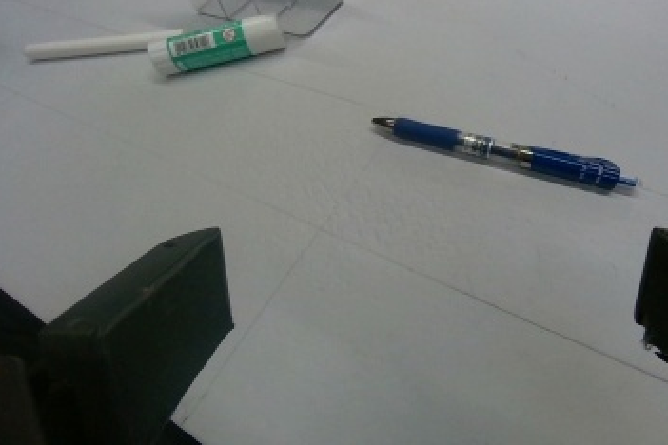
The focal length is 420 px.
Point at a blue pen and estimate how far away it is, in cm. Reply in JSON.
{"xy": [505, 154], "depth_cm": 22.9}
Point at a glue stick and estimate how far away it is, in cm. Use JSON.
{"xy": [217, 42], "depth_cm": 30.1}
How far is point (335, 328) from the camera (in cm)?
19.3
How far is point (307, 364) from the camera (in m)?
0.186
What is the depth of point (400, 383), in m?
0.177
